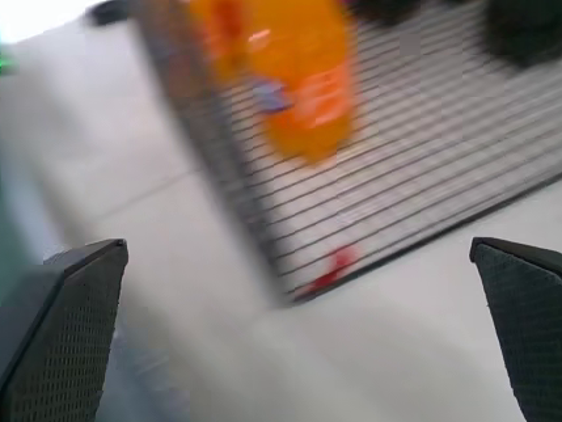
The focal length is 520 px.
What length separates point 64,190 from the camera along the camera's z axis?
34.9 centimetres

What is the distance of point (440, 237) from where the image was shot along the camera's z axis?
0.865ft

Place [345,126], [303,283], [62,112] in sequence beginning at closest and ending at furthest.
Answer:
1. [303,283]
2. [345,126]
3. [62,112]

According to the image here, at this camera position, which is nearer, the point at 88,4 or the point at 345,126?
the point at 345,126

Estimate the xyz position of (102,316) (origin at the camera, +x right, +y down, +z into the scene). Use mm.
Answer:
(-31, 19, 89)

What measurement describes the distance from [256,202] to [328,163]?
12.3 cm

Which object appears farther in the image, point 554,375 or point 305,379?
point 305,379

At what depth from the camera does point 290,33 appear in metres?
0.27

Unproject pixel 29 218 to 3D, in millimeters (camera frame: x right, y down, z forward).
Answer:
(-109, 3, 218)

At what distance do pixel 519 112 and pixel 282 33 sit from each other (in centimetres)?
16.1

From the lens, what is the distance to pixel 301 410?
8.26 inches

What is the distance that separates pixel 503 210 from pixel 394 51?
0.18 meters

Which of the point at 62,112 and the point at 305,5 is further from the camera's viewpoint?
the point at 62,112

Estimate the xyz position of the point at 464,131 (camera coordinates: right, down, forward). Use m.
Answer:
(0.111, -0.048, 0.319)

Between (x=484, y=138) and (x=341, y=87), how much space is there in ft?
0.31

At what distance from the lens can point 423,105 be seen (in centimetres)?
34.6

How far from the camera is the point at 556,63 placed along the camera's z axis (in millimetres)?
353

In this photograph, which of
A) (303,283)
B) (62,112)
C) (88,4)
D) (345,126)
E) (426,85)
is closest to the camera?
(303,283)

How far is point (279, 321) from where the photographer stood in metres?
0.24

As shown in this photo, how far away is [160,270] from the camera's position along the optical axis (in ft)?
0.91

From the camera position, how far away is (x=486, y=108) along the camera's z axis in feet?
1.09

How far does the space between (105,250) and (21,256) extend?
0.13 m

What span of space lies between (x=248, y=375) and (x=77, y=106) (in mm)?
306
